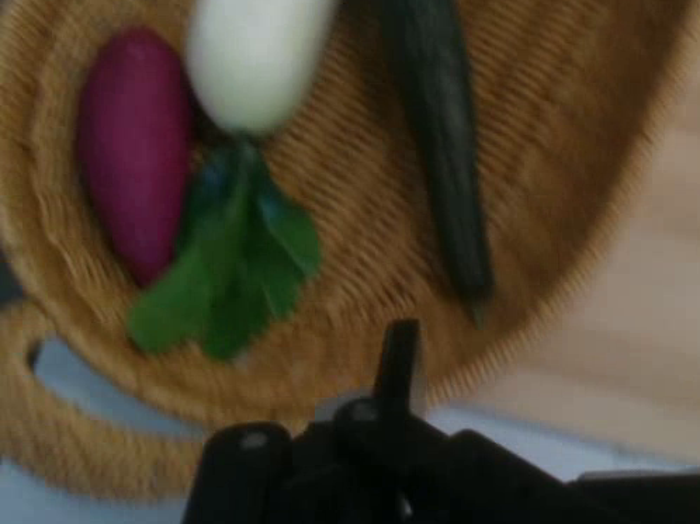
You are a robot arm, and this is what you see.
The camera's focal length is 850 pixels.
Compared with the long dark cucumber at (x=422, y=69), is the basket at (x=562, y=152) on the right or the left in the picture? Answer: Right.
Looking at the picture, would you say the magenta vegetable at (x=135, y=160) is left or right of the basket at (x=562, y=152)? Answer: Left.
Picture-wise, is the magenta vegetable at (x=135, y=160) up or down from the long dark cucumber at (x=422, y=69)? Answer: Down.
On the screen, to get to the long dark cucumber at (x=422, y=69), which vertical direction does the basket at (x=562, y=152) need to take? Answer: Up.
